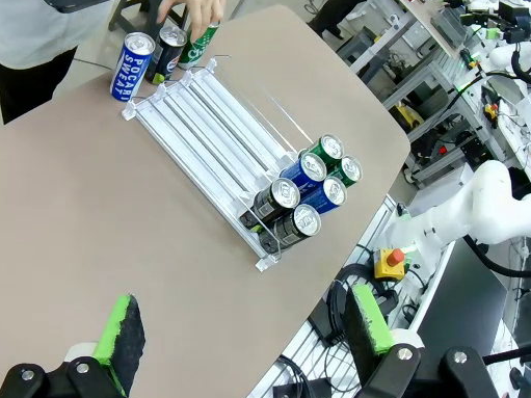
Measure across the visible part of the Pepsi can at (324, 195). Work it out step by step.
Physical span ~ 4.2 cm
Edges: (318, 188), (334, 207)
Span in the image = sqrt((334 - 318)**2 + (207 - 188)**2) = 25 px
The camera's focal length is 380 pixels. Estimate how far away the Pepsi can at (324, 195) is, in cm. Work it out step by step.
Distance from the camera = focal length * physical span / span in the image = 380 * 4.2 / 25 = 63.8 cm
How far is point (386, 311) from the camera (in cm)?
86.2
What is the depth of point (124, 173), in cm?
61.8
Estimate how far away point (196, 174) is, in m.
0.665
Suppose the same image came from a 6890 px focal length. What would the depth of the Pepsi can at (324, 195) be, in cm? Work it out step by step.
Distance from the camera = focal length * physical span / span in the image = 6890 * 4.2 / 25 = 1157.5 cm
